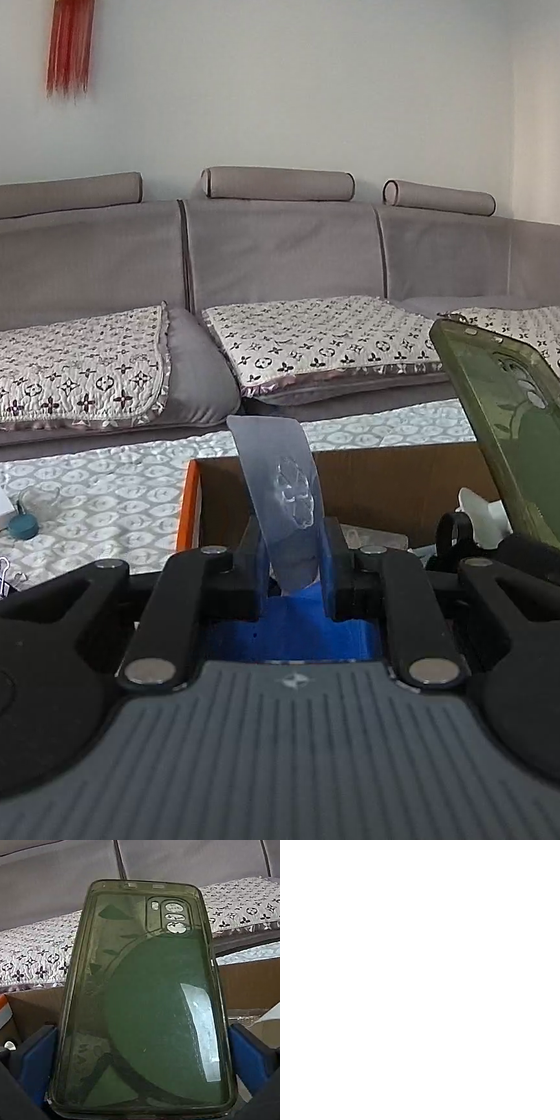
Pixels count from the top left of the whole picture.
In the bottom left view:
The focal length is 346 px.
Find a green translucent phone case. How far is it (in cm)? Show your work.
Pixel: (145, 1008)
Edge pixels: (63, 1001), (224, 1003)
Apparent size = sqrt((224 - 63)^2 + (1003 - 1001)^2) = 161 px
Actual size ≈ 5.8 cm
Depth = focal length * actual size / apparent size = 346 * 5.8 / 161 = 12.5 cm
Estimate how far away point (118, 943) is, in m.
0.140
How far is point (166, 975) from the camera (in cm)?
13.0
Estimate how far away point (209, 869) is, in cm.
129.6
